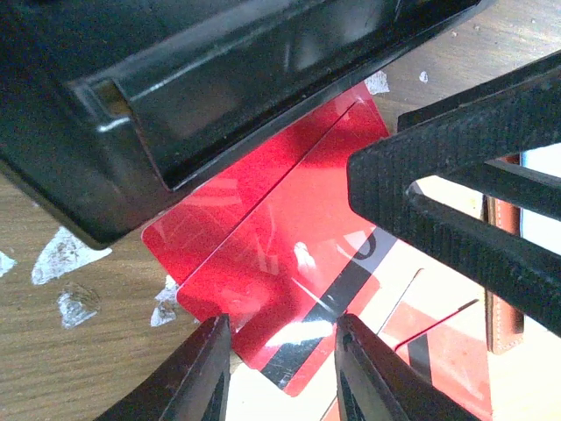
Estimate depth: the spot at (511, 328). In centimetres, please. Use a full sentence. The spot at (511, 328) has a depth from the camera of 15.9 cm.
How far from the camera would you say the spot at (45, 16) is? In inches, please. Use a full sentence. The spot at (45, 16) sits 2.9 in from the camera.
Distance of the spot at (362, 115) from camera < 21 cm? Yes.
